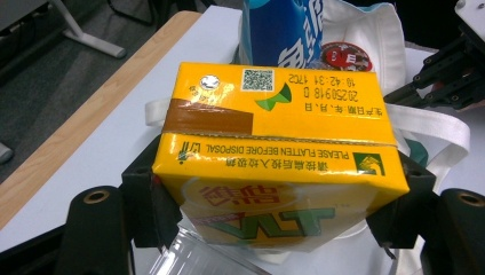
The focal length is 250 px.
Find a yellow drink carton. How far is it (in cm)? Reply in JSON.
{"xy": [277, 165], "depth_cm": 6.4}
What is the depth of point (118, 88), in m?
0.426
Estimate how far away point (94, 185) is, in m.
0.312
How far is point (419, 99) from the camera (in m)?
0.279
